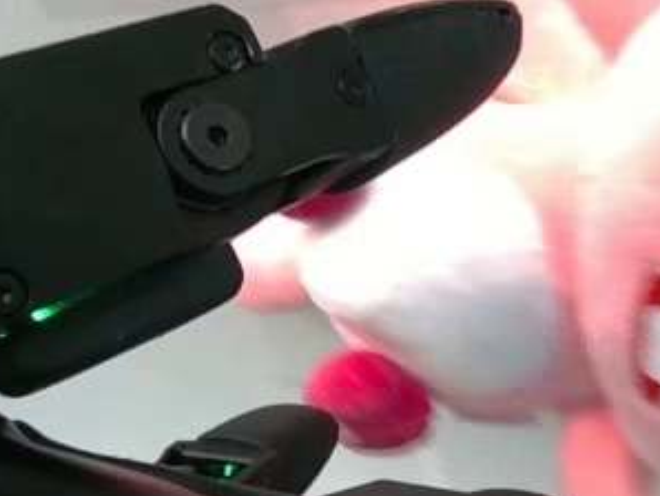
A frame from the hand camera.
pixel column 306, row 149 distance to camera: 9 cm.
camera depth of pixel column 120, row 91: 8 cm.
farther from camera (pixel column 127, row 9 vs pixel column 58, row 353): Pixel column 127, row 9.
more distant of pixel column 65, row 198 / pixel column 204, row 377: Pixel column 204, row 377.
estimated depth of pixel column 167, row 45: 8 cm.
